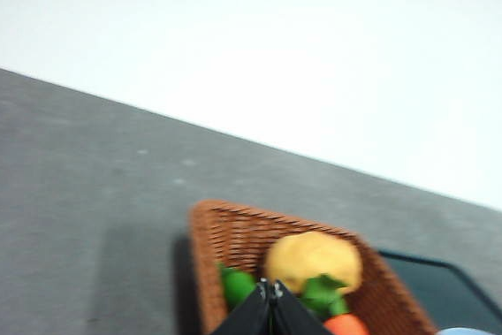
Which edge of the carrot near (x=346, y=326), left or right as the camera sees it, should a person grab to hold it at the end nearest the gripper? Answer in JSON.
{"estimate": "left"}
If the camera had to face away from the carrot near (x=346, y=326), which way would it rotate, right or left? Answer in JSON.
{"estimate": "left"}
